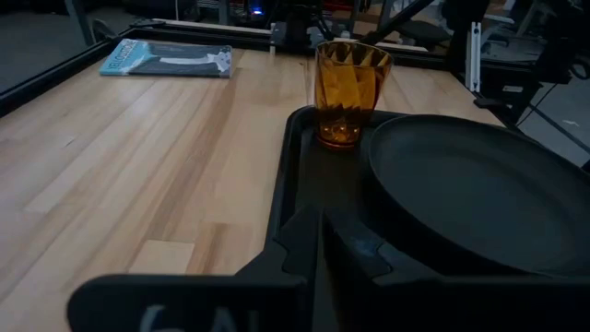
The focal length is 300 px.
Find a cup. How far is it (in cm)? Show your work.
Position in the image: (350, 92)
Edge pixels: (351, 145), (354, 41)
Size in pixels = √((354 − 351)² + (145 − 41)²) = 104 px
Physical size ≈ 13.0 cm
Depth = focal length × physical size ÷ size in pixels = 300 × 13.0 ÷ 104 = 37.5 cm
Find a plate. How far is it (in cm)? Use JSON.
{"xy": [479, 184], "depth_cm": 37.4}
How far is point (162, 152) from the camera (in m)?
0.351
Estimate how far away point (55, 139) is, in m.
0.347
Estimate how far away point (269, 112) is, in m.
0.456
